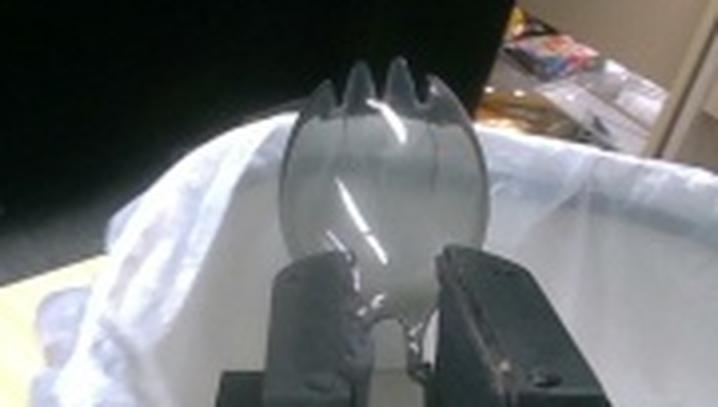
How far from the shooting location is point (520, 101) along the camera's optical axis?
7.306 ft

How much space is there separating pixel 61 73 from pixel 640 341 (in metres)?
1.154

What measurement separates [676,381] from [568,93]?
6.789 ft

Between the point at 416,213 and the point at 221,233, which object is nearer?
the point at 416,213

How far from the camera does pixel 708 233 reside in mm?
262

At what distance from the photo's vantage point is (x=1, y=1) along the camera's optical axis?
45.48 inches

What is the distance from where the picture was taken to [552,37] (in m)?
2.482

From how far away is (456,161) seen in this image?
121 millimetres

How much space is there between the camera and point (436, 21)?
1.644m

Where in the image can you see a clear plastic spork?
(384, 185)

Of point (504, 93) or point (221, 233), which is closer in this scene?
point (221, 233)

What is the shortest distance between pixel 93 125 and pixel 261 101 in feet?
1.048

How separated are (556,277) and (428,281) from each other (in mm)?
184

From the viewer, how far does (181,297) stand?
0.671ft

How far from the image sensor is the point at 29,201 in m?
1.394

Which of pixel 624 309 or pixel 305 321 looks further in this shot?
pixel 624 309

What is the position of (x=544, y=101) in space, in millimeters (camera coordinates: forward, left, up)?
(2233, -463, 253)

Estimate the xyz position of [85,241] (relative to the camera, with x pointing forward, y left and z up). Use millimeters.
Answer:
(1458, 468, -65)
